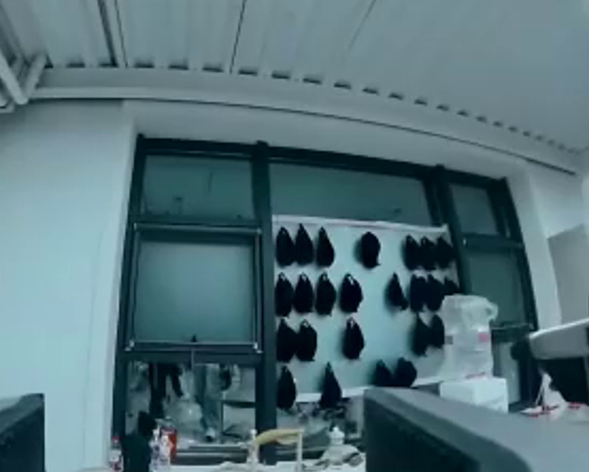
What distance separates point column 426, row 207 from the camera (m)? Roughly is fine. 3.00 m from the camera.
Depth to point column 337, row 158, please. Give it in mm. Close to 2723 mm.
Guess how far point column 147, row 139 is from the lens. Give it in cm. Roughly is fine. Its depth is about 218 cm.
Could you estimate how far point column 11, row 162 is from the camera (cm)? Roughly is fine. I'd say 149 cm.
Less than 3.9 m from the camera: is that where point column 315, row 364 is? yes
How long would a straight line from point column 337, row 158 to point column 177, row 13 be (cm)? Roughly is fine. About 167 cm apart.
